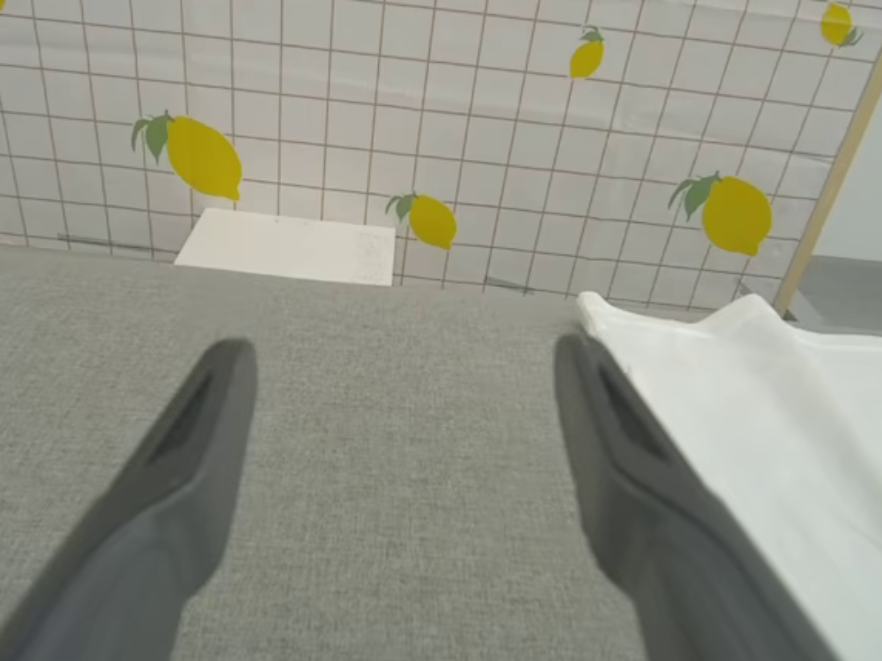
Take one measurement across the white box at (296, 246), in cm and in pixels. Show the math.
True size ≈ 22.3 cm
Opposite edges: (188, 235), (393, 257)
Size in pixels = √((393 - 188)² + (257 - 235)²) = 206 px
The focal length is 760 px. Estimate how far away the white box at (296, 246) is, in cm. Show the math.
Distance = focal length × true size / size in pixels = 760 × 22.3 / 206 = 82.3 cm
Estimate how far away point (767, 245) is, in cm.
85.5
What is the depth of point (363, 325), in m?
0.326
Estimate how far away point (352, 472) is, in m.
0.245
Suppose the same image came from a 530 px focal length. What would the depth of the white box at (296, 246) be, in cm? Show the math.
Distance = focal length × true size / size in pixels = 530 × 22.3 / 206 = 57.4 cm
